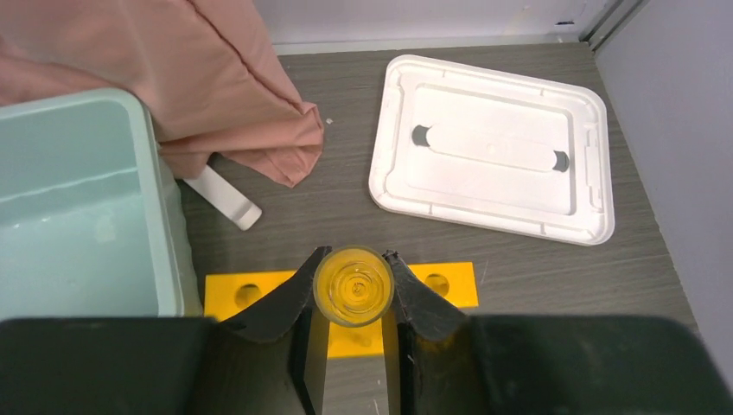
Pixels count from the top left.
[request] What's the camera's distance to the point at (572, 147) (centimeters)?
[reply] 47.8
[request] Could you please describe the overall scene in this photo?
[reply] A dark gripper is holding a round, yellowish translucent object above a yellow piece with holes in it, on a grey wood-look surface. A pale teal bin and some pink fabric are on the left, with a white object partly under the fabric. A white lid-like panel lies at the upper right, near pale walls.
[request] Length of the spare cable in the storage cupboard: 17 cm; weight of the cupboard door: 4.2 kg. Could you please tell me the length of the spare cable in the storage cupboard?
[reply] The spare cable is 17 cm long.
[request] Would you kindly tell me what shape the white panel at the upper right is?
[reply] It is a rectangle with rounded corners.
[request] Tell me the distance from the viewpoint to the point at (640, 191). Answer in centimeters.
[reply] 47.4
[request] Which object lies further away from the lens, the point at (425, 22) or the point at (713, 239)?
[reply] point at (425, 22)
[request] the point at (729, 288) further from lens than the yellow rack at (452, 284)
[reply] yes
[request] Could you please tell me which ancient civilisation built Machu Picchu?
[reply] The Inca civilisation.
